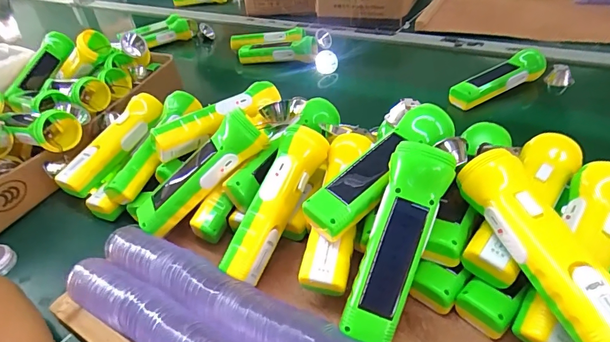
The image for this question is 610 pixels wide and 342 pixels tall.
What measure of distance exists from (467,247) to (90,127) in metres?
0.513

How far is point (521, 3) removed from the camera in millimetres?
994

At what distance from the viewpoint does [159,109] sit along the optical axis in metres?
0.554

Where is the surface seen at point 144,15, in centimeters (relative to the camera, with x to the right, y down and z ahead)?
(-51.4, -50.0, 129.7)

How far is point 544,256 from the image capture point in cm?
27.9

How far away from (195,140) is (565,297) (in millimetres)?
371

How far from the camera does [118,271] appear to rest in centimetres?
38.8

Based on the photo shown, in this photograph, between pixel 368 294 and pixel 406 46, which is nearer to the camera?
pixel 368 294

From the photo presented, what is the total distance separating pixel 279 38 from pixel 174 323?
662 millimetres

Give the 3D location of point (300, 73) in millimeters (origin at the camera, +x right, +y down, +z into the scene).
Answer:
(-11, -209, 863)

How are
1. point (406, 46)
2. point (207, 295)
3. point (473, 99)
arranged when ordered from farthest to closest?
1. point (406, 46)
2. point (473, 99)
3. point (207, 295)

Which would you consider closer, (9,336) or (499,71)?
(9,336)

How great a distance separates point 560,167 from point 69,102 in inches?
24.08

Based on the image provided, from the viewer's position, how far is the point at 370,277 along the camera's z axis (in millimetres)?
320

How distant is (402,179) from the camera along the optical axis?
32.7 centimetres

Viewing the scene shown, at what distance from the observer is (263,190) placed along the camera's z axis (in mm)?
396

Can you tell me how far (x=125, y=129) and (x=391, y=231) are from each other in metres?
0.384

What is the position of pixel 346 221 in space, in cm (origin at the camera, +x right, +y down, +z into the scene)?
(3.5, 4.3, 34.3)

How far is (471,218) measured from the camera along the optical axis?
1.152 ft

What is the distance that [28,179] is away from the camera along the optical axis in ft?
1.672

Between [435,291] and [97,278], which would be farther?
[97,278]

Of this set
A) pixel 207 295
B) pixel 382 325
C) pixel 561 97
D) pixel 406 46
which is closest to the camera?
pixel 382 325

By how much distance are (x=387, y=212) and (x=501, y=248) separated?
9.3 cm
